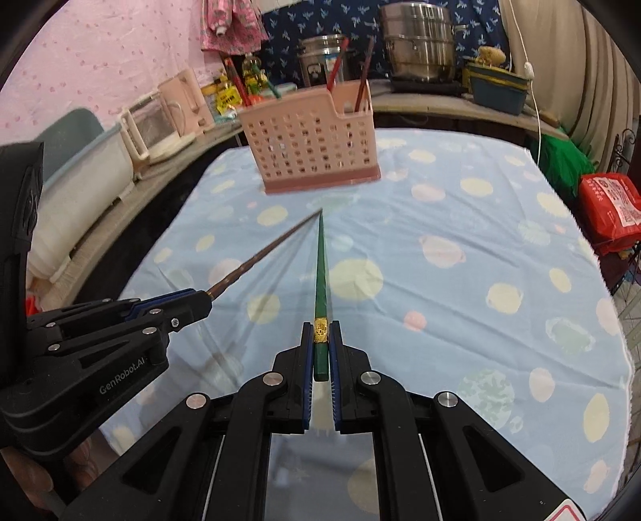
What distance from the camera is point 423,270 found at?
0.222 m

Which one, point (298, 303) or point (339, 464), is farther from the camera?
point (298, 303)

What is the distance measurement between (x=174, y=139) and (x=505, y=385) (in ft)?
2.845

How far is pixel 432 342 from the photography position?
0.577 feet

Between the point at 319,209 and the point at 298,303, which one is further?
the point at 319,209

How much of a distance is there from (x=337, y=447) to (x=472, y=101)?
94.5 cm

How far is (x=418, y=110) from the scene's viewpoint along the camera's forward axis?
21.35 inches

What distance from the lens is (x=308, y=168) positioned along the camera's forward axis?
337mm

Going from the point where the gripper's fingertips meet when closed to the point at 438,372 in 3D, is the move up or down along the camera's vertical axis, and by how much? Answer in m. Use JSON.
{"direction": "down", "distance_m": 0.040}

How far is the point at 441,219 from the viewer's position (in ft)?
0.860

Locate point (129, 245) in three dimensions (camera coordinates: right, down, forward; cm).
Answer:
(-62.9, -8.0, 62.7)

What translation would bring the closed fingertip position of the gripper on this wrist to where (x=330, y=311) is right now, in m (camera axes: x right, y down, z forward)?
(0.006, 0.000, 0.087)

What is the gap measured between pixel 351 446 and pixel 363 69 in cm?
42.4

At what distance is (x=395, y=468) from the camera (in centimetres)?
4.0

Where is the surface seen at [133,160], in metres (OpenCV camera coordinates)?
(-0.533, -0.309, 0.500)

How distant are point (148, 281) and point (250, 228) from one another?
18.0 centimetres

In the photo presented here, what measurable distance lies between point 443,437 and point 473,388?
128 millimetres

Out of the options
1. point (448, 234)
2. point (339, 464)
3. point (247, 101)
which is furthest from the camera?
point (247, 101)

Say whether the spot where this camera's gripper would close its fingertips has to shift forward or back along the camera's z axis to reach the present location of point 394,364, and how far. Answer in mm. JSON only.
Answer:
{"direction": "forward", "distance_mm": 43}

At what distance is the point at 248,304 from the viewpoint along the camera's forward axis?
0.240 meters

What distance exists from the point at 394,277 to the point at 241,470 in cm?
20.8

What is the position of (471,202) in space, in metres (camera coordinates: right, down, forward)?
(0.193, -0.087, 0.272)

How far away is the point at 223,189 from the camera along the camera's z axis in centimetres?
44.0

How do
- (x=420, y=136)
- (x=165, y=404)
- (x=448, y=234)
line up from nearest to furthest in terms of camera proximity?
(x=165, y=404) < (x=448, y=234) < (x=420, y=136)

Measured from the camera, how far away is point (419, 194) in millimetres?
299

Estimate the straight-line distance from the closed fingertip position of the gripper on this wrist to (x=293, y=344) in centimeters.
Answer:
8.1

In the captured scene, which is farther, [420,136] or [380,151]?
[420,136]
